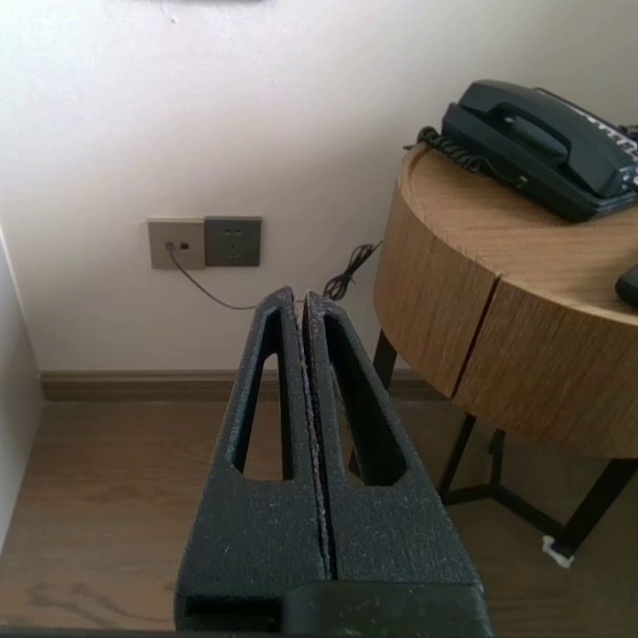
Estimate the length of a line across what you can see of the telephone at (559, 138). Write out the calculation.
Physical span ≈ 10.4 cm
Endpoints: (537, 200), (572, 104)
Apparent span = √((572 - 537)² + (200 - 104)²) = 102 px
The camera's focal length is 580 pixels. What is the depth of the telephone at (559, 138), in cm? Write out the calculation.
Depth = focal length × physical span / apparent span = 580 × 10.4 / 102 = 59.1 cm
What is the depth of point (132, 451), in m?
1.07
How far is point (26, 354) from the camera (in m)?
1.03
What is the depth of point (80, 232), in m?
0.91
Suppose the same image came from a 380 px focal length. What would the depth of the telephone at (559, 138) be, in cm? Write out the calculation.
Depth = focal length × physical span / apparent span = 380 × 10.4 / 102 = 38.7 cm
